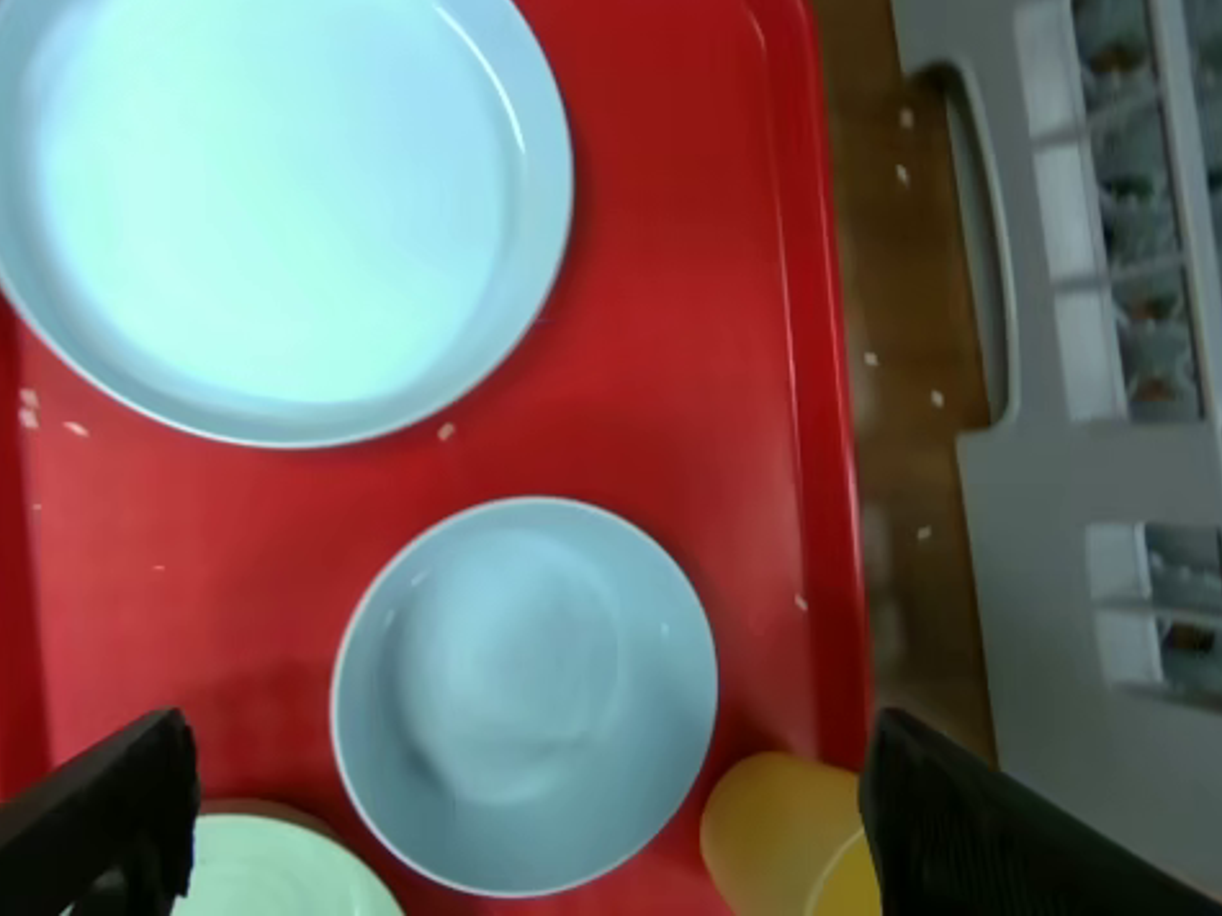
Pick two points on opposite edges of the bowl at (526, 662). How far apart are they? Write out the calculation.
True size ≈ 11.8 cm
Edge pixels: (333, 698), (716, 698)
Size in the image = 716 - 333 = 383 px
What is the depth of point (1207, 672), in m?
0.273
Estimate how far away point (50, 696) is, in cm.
25.8
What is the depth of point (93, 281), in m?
0.260
